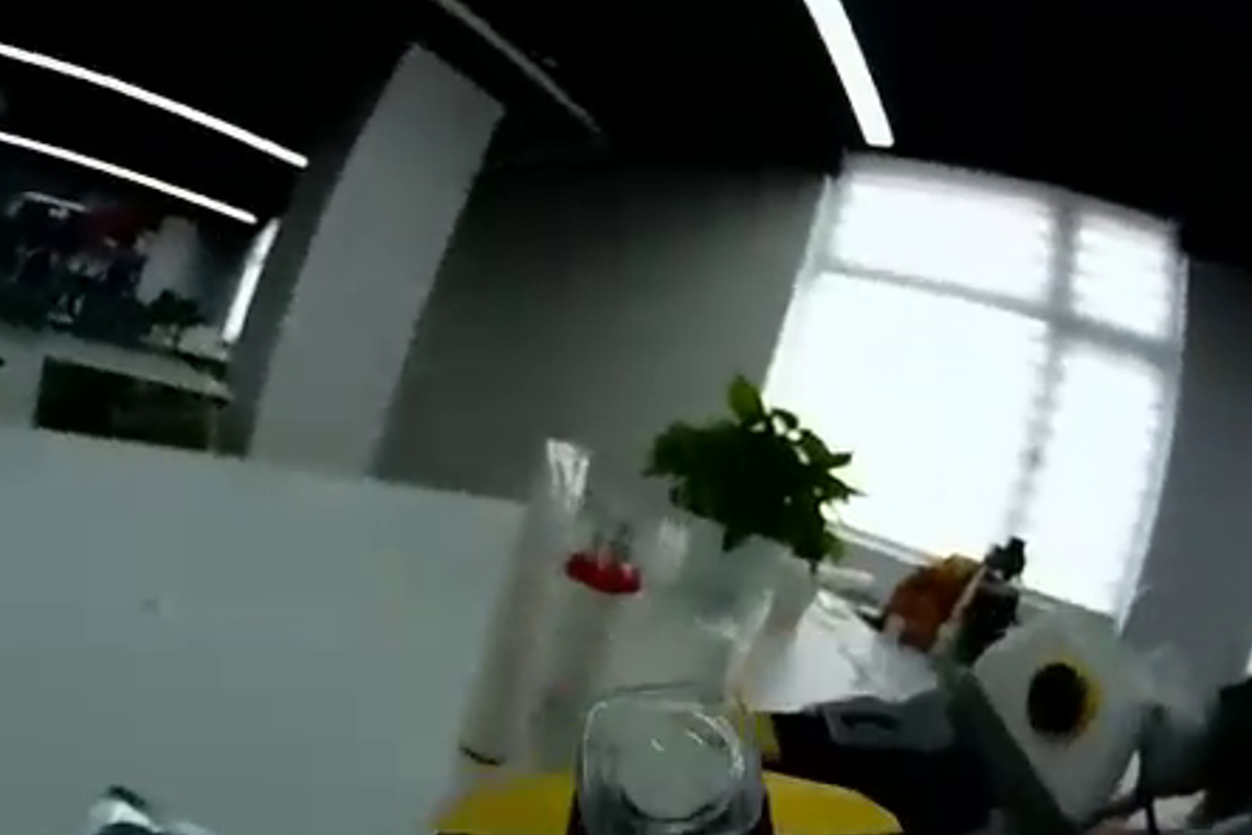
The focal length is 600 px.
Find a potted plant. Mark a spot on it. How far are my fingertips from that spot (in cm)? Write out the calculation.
Where the fingertips would meet: pixel (644, 734), depth ≈ 12.4 cm
Potted plant: pixel (754, 478), depth ≈ 99.4 cm
Forward = object depth − fingertip depth = 99.4 − 12.4 = 87.0 cm
Right of the fingertips ≈ 16.6 cm
Down from the fingertips ≈ -9.2 cm
Distance = √(forward² + right² + down²) = √(87.0² + 16.6² + (-9.2)²) = 89.0 cm
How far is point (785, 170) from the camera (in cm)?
270.8
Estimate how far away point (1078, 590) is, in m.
1.934
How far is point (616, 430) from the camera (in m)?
2.991
